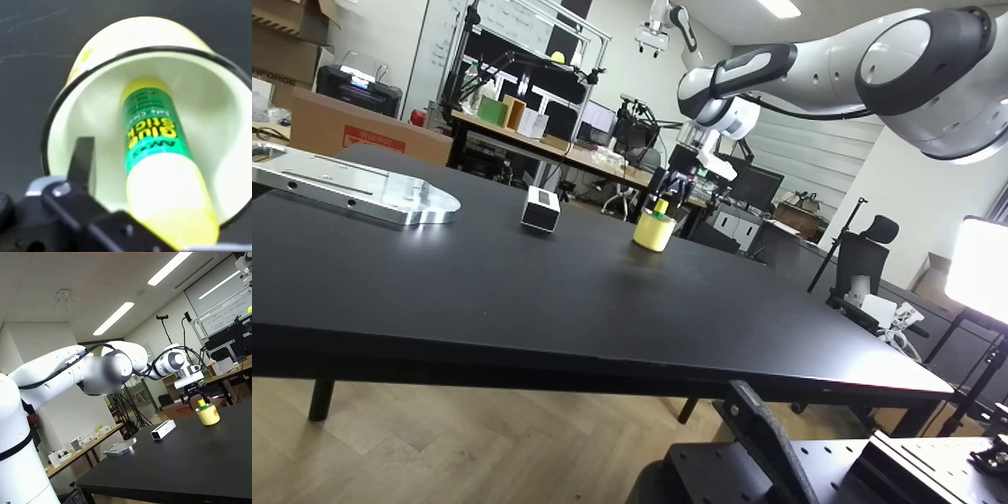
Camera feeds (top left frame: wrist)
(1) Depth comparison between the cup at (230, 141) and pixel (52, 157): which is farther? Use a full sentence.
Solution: Comparing how far the cup at (230, 141) and pixel (52, 157) are from the camera, the farther is the cup at (230, 141).
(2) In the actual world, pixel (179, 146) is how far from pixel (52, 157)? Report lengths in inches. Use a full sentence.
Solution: The Euclidean distance from pixel (179, 146) to pixel (52, 157) measures 2.0 inches.
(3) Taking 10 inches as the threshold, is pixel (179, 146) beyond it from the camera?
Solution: No
